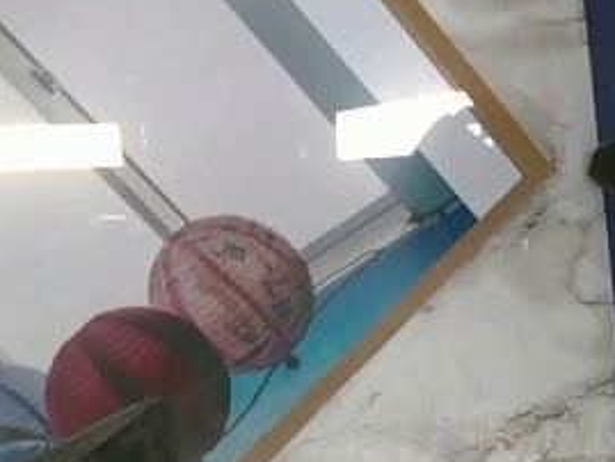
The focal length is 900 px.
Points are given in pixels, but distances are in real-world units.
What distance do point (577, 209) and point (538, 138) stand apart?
0.035 meters

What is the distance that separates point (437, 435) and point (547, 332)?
6.4 centimetres

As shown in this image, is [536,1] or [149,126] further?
[536,1]

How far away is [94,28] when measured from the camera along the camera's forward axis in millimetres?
331

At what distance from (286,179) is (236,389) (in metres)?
0.080

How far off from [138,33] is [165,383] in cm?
12.3

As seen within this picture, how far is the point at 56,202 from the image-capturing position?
0.327m

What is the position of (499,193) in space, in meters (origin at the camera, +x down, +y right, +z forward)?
(-0.015, 0.078, 0.359)

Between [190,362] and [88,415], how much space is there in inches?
1.53

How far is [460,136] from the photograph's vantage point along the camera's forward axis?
1.169 feet

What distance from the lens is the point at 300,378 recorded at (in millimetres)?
342

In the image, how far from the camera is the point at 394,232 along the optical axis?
0.350m

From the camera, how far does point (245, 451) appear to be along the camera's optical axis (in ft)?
1.109

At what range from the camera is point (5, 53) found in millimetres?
325

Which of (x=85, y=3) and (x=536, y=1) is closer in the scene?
(x=85, y=3)

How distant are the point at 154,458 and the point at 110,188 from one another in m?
0.199

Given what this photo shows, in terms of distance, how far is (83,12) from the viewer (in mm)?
330

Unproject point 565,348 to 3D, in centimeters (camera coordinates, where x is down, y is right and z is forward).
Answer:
(5.0, 11.0, 37.0)

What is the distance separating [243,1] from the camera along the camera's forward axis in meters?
0.341

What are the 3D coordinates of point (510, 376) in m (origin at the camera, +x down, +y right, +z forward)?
(0.060, 0.085, 0.364)

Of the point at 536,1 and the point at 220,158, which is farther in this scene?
the point at 536,1
